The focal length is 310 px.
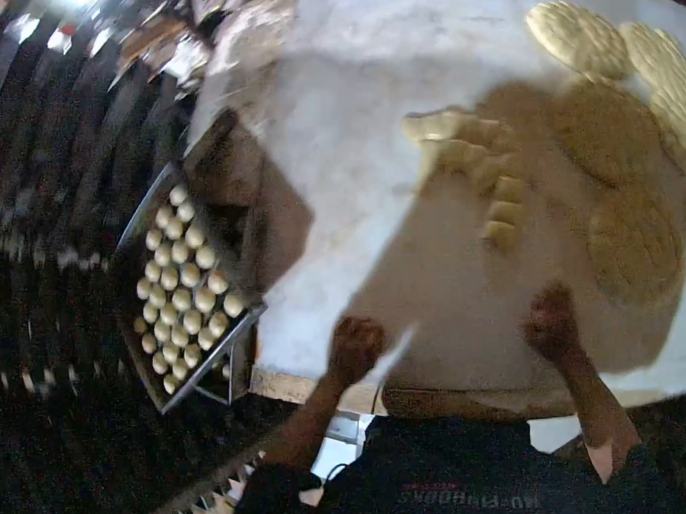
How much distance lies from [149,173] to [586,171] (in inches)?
38.36

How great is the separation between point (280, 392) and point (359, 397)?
0.590ft

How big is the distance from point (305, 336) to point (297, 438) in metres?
0.198

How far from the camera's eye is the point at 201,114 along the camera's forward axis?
74.5cm

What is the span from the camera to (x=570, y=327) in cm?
38.4

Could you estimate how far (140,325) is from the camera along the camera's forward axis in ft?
2.076

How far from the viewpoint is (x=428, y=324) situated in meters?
0.511

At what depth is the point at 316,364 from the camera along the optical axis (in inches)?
22.12

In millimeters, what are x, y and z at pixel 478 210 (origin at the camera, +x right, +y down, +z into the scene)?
(233, -82, 490)

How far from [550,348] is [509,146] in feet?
1.183

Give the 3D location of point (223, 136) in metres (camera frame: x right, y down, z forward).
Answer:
(-0.314, -0.306, 0.708)

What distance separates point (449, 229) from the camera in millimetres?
508

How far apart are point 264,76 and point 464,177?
1.901ft

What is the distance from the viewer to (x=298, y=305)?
588mm

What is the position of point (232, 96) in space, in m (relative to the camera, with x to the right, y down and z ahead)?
(-0.311, -0.431, 0.718)

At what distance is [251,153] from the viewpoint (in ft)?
2.192

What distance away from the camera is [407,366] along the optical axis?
52.2 cm

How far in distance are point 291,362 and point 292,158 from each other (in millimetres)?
420
